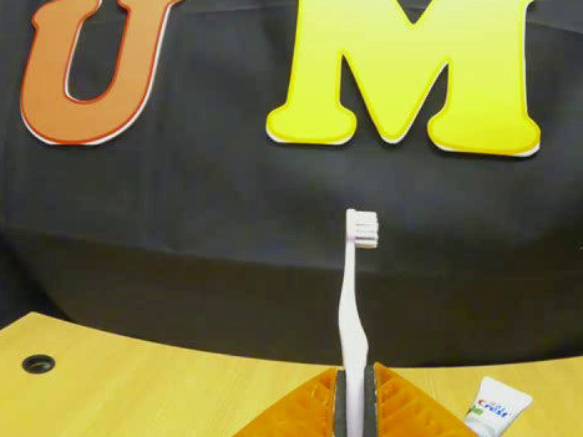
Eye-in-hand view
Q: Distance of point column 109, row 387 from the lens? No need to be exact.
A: about 42 cm
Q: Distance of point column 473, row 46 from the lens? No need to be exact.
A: about 41 cm
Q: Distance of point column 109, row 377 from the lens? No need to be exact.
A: about 44 cm
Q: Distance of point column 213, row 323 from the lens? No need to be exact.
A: about 52 cm
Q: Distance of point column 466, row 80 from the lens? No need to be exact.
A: about 42 cm
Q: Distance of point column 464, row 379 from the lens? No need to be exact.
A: about 45 cm
